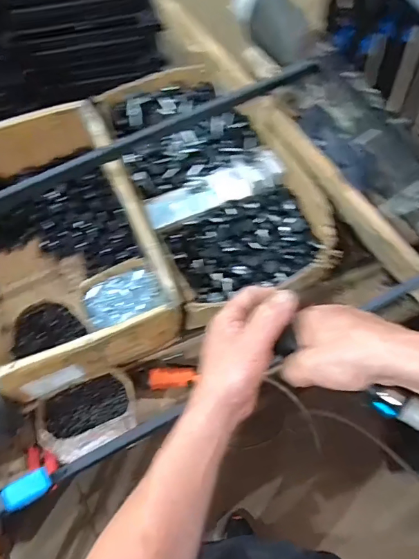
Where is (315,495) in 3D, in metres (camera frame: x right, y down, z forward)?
(0.325, 0.670, 1.305)

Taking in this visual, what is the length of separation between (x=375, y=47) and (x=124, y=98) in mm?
655

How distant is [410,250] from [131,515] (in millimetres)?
641

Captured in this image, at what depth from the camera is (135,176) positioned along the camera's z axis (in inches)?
36.25

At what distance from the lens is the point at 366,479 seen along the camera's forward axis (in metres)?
1.34

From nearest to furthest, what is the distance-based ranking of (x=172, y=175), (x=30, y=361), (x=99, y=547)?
(x=99, y=547)
(x=30, y=361)
(x=172, y=175)

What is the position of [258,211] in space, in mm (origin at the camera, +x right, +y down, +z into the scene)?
(100, -140, 917)

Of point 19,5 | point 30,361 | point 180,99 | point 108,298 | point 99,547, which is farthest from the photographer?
point 19,5

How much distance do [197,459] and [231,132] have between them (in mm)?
803

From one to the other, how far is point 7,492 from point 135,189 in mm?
565

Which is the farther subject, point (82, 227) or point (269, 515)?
point (269, 515)

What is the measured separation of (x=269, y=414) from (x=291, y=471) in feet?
0.62

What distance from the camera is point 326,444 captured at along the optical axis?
4.414 ft

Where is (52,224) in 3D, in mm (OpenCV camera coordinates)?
(-345, -118, 915)

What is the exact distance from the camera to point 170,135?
3.231ft

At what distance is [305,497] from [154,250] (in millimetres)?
986

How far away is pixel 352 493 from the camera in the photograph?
1.32m

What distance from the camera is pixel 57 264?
3.018ft

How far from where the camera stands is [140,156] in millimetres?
953

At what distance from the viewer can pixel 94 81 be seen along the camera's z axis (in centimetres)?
166.3

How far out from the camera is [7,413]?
2.609 ft

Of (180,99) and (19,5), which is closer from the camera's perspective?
(180,99)

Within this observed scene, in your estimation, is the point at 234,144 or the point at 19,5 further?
the point at 19,5
